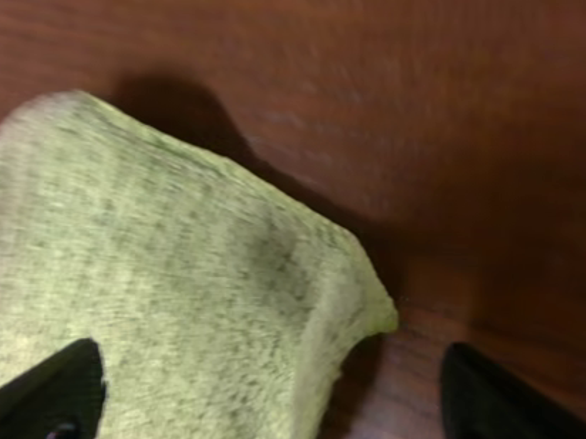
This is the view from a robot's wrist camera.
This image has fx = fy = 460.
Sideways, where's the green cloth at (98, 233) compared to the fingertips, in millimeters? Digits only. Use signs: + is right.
-53
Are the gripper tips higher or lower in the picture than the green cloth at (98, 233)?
lower
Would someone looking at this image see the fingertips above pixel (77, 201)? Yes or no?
no
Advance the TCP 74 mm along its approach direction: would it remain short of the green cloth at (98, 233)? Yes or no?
no
